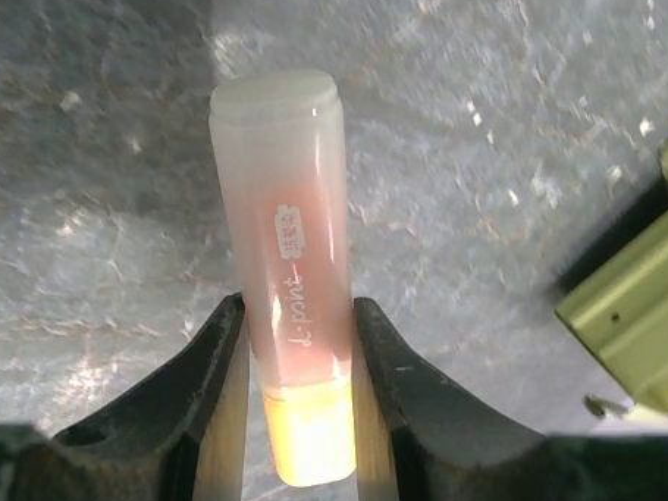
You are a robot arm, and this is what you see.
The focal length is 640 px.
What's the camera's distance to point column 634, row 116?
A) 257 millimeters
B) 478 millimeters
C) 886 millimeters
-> A
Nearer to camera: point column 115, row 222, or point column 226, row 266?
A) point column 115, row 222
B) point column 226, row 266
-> A
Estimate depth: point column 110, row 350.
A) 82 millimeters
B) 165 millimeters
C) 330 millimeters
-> B
